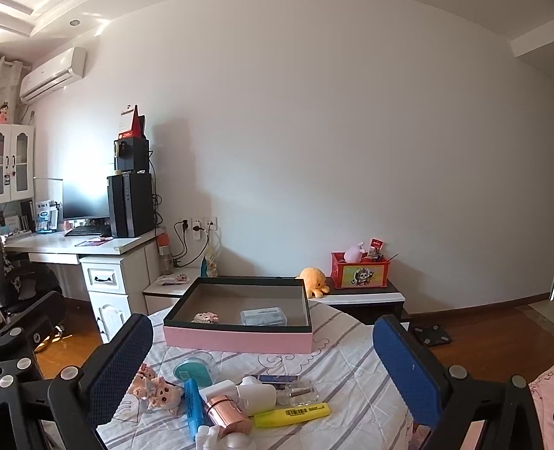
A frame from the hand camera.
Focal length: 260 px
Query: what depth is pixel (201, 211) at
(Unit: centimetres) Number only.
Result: 163.9
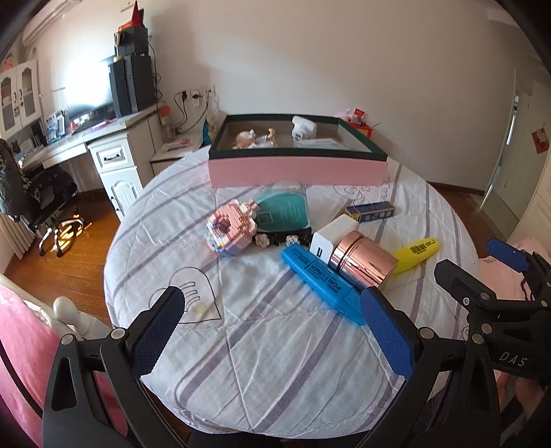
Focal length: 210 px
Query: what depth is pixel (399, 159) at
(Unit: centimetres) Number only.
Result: 158.3
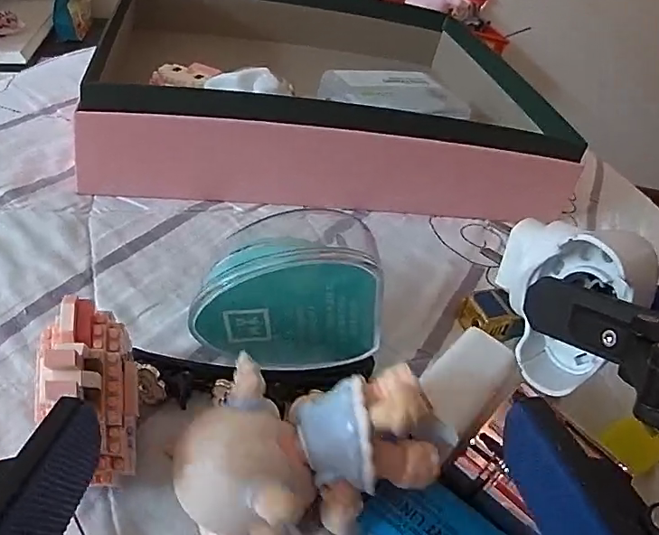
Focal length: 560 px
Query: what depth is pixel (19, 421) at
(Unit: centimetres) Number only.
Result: 15.6
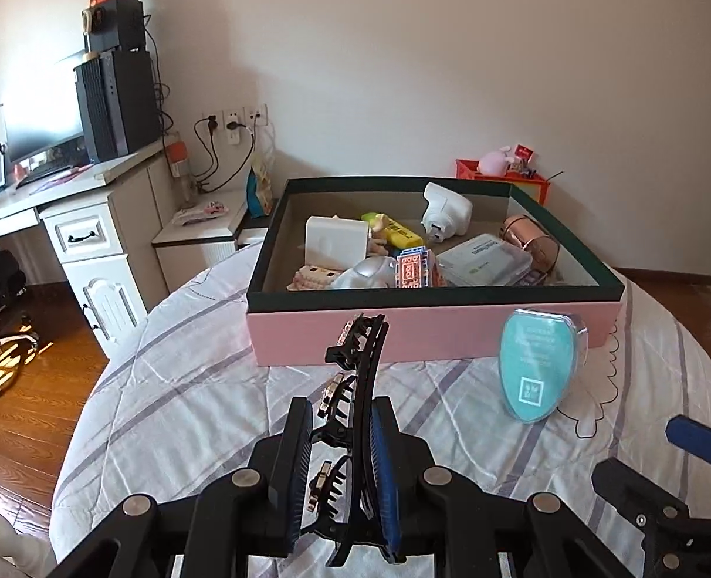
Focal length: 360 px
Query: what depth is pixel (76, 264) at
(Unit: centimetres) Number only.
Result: 90.0
